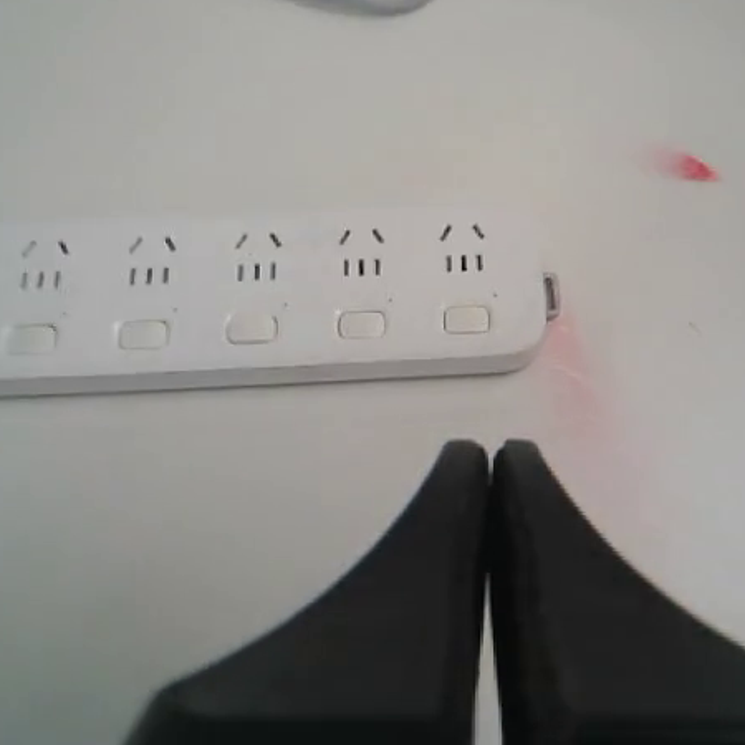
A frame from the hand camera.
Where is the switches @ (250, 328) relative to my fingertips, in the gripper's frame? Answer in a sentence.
The fingertips will meet the switches @ (250, 328) after a gripper-frame move of 8.9 centimeters left, 4.5 centimeters down and 20.2 centimeters forward.
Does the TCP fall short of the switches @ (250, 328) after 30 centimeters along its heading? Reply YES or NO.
NO
